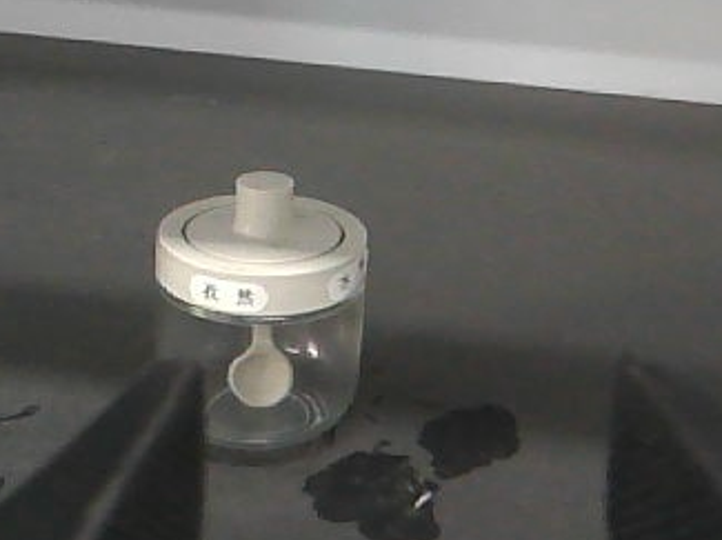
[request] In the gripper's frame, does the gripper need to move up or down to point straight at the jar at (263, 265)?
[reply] Down
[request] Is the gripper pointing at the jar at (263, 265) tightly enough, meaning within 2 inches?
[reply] No
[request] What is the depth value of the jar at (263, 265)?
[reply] 15.4 inches
